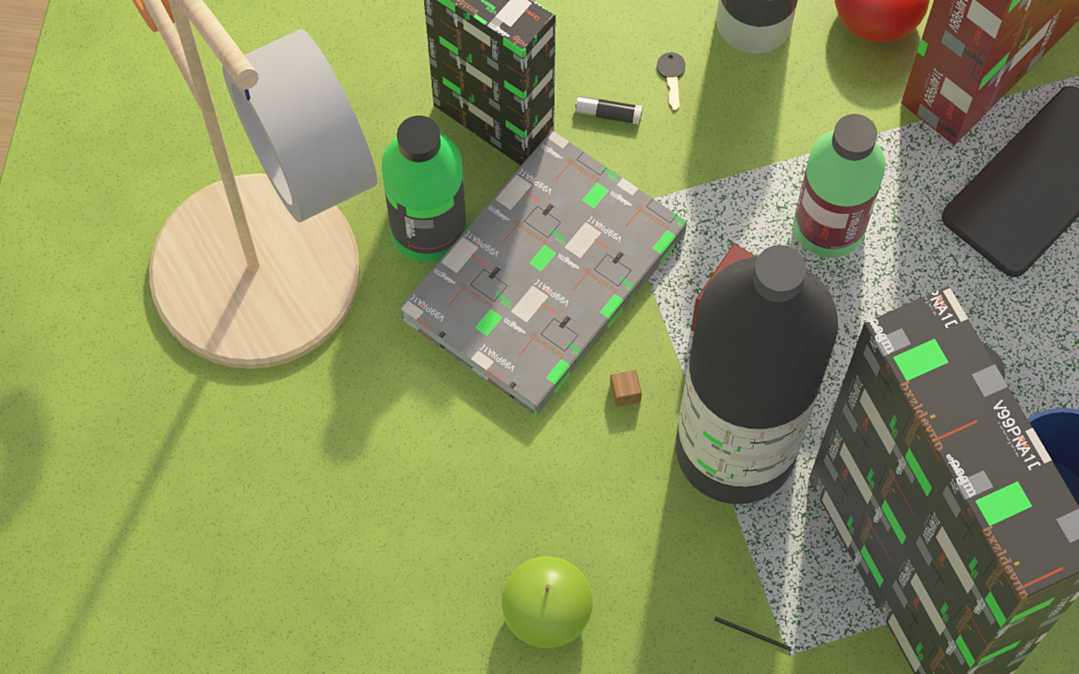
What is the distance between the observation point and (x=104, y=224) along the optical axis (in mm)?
1635

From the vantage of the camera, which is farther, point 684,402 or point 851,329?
point 851,329

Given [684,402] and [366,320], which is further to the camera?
[366,320]

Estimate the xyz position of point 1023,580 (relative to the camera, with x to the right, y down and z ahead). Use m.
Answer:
(0.274, 0.138, 1.229)

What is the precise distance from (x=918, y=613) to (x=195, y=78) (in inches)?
22.91

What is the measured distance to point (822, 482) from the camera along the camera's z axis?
1524mm

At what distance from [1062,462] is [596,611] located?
351mm

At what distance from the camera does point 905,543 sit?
54.88 inches

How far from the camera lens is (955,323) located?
4.232 ft

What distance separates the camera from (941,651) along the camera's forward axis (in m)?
1.42

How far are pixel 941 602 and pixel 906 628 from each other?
103 millimetres

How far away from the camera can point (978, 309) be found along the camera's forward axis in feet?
5.28

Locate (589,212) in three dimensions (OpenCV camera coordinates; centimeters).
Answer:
(3.7, -9.3, 161.5)

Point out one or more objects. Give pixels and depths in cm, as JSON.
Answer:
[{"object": "bottle", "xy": [754, 375], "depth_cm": 133.1}, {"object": "box", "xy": [494, 69], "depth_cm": 154.5}]

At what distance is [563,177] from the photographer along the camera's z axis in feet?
5.34

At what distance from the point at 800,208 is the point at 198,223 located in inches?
17.60

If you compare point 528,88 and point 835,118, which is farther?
point 835,118

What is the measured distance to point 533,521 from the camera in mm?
1545
